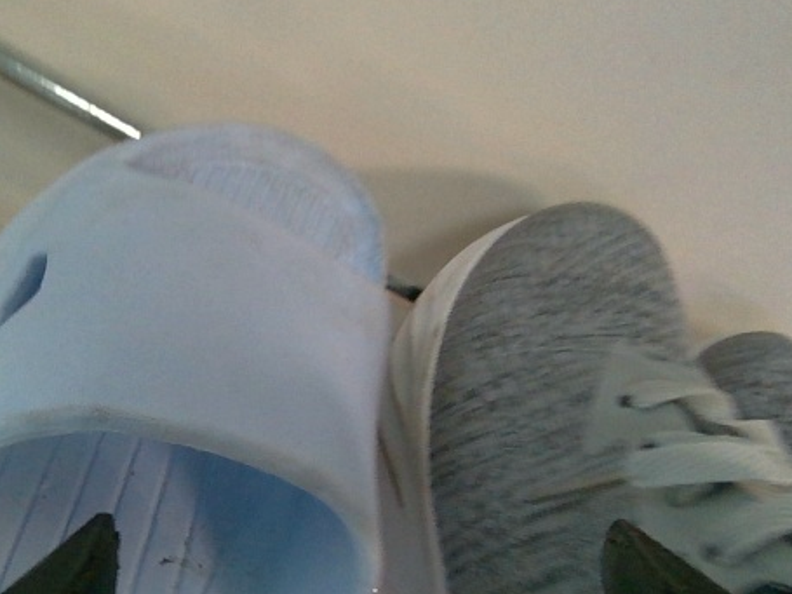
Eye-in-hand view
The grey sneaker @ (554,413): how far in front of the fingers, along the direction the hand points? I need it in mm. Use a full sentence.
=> Projected onto the approach axis, the distance from the fingertips to the grey sneaker @ (554,413) comes to 60 mm.
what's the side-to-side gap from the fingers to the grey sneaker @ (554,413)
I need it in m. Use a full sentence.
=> The TCP must translate sideways to align with the grey sneaker @ (554,413), by 0.050 m to the right.
